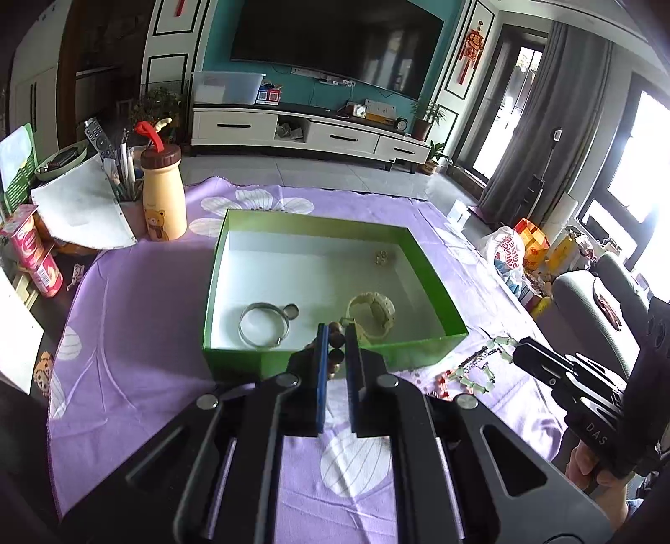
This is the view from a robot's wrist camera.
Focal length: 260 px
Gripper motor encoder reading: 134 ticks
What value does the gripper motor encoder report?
The gripper motor encoder reports 134 ticks.

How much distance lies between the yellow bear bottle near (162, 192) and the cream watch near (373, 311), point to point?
Straight line: 33.4cm.

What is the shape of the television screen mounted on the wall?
Rectangular

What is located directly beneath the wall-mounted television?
A long white cabinet

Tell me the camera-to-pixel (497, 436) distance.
Around 4.8cm.

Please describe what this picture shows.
A black gripper is positioned over a table with a purple floral cloth, where an open green box holds a few pieces of jewellery, with a living room containing a television and a grey sofa in the background.

